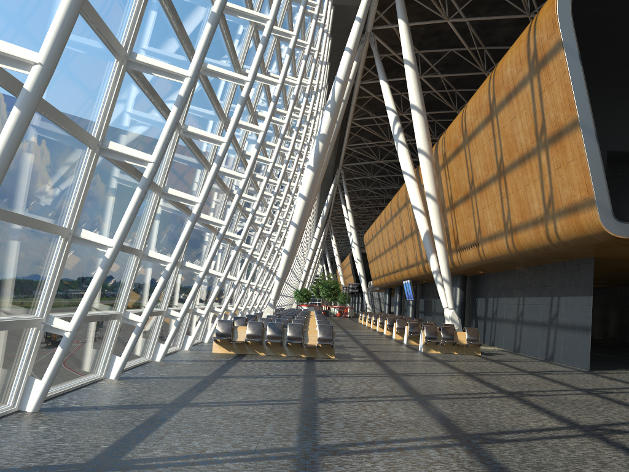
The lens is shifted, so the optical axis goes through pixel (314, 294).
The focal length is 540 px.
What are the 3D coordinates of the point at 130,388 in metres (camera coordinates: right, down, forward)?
(-2.84, 1.45, 8.37)

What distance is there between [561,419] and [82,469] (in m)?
6.24

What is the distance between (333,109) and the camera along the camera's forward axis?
67.4 ft

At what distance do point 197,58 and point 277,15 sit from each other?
354 inches

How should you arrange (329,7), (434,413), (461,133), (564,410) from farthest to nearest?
(329,7) → (461,133) → (564,410) → (434,413)

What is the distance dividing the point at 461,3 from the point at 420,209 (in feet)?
41.6

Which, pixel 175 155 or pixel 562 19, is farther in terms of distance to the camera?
pixel 562 19

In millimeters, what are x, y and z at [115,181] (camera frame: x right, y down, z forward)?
(-2754, -1564, 7482)

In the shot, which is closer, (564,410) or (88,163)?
(88,163)

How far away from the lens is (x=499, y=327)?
2144 centimetres

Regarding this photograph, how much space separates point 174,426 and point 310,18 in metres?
17.8

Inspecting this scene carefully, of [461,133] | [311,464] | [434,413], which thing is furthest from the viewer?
[461,133]

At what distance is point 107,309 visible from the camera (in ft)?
28.4

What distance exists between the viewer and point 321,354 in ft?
47.2

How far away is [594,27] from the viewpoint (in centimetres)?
1271

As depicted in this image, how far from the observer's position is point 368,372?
11.7 metres

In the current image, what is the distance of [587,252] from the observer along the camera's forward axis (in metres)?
13.5

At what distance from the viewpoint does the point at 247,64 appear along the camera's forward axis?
12682mm

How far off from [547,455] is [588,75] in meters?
13.7

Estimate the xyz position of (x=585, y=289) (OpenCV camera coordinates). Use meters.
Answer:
(7.40, -0.14, 14.82)

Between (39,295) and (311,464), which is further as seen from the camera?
(39,295)

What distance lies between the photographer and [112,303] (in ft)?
28.8

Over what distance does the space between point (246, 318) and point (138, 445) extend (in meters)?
12.3
